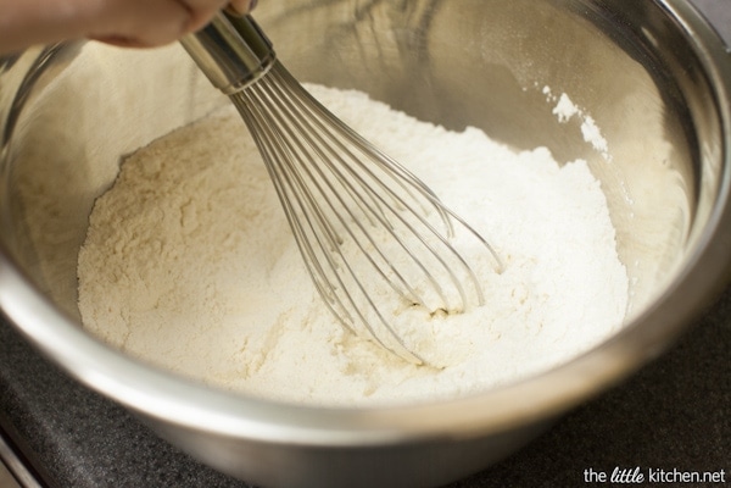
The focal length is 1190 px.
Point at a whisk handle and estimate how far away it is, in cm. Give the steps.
Position in the image: (230, 51)
Edges: (184, 37), (271, 65)
Apparent size = sqrt((271 - 184)**2 + (65 - 37)**2) = 91 px
True size ~ 2.9 cm
Depth = focal length * true size / apparent size = 1190 * 2.9 / 91 = 37.9 cm
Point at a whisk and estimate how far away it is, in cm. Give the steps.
Position in the image: (345, 199)
Edges: (208, 26), (437, 314)
Apparent size = sqrt((437 - 208)**2 + (314 - 26)**2) = 368 px
True size ~ 13.2 cm
Depth = focal length * true size / apparent size = 1190 * 13.2 / 368 = 42.7 cm
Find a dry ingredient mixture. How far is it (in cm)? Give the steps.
Position in the image: (258, 292)
Edges: (78, 267), (624, 272)
Apparent size = sqrt((624 - 78)**2 + (272 - 267)**2) = 546 px
True size ~ 19.7 cm
Depth = focal length * true size / apparent size = 1190 * 19.7 / 546 = 42.9 cm
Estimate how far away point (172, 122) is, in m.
0.47
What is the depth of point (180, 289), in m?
0.43
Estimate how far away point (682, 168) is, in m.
0.39
